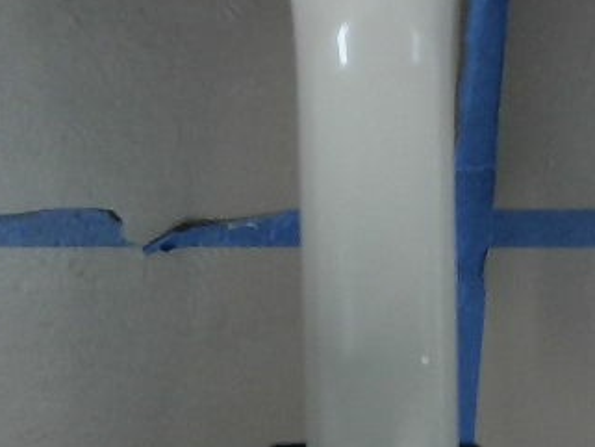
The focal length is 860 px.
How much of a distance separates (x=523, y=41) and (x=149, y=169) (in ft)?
0.297

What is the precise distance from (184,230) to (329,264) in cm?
8.7

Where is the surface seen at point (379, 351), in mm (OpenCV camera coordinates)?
(12, 18, 125)

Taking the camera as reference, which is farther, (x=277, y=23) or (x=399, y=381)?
(x=277, y=23)

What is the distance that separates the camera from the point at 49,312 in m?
0.217

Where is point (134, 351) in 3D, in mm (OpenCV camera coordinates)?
(-42, 33, 221)

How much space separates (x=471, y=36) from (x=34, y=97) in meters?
0.100

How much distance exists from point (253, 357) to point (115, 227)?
4.8 cm

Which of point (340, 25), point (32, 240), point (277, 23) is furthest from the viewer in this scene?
point (32, 240)

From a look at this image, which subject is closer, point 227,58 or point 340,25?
point 340,25

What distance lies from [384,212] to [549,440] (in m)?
0.134

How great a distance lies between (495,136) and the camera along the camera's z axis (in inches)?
7.78

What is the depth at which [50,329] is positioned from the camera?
0.219 metres

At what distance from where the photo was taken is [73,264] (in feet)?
0.696

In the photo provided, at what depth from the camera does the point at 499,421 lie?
22.8 centimetres

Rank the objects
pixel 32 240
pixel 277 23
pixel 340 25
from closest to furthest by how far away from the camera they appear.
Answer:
pixel 340 25
pixel 277 23
pixel 32 240

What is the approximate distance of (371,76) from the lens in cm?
12.1

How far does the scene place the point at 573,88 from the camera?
0.193 metres

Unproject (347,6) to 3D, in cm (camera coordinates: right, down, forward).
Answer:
(0.7, -3.1, 12.1)

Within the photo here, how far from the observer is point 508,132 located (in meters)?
0.197

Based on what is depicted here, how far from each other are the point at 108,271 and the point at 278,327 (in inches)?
1.75

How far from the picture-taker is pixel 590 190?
0.202m
